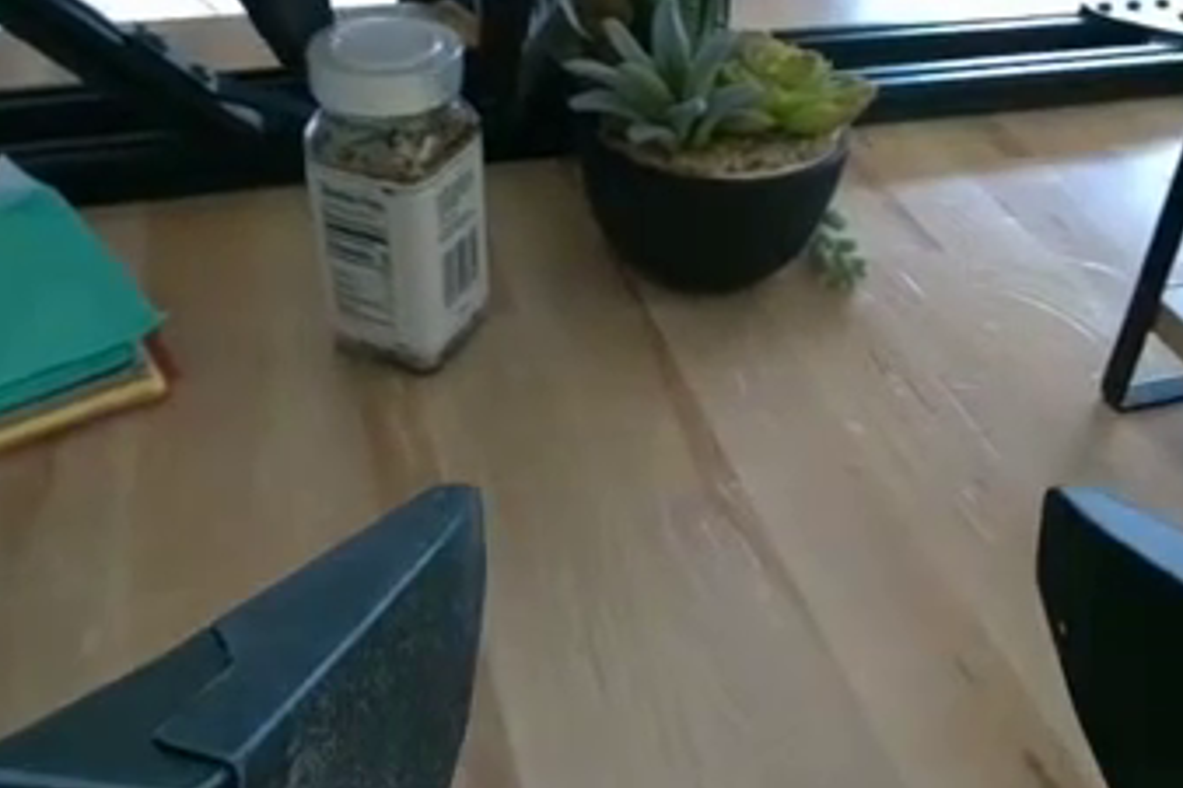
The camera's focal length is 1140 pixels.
To move the jar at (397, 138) off the picture by the shortest route, should it be slid left or right?
Left
After flipping this image so top swaps with bottom, is the jar on the left or right?
Left
Want the white lid farther from the image centre? Push it from which side, left or right?
Right
Trimming the picture from its right side, which would disappear sooner: the white lid or the potted plant?
The potted plant
